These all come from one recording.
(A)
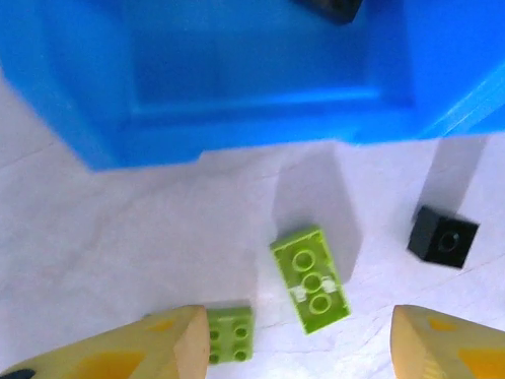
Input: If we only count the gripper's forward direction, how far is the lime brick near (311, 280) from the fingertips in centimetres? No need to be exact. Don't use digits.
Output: twelve centimetres
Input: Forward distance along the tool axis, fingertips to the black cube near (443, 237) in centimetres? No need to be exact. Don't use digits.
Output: thirteen centimetres
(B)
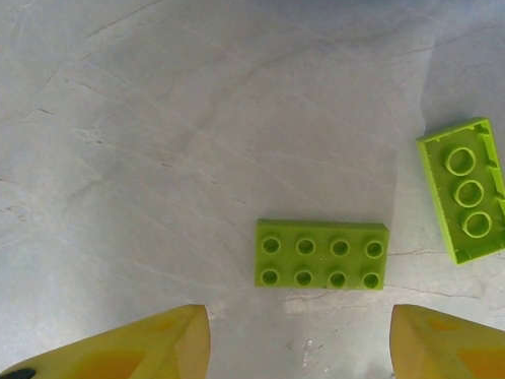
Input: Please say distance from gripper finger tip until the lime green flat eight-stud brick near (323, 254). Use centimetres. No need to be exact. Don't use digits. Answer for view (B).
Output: ten centimetres
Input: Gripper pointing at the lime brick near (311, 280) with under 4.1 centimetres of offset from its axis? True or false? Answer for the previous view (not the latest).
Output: false
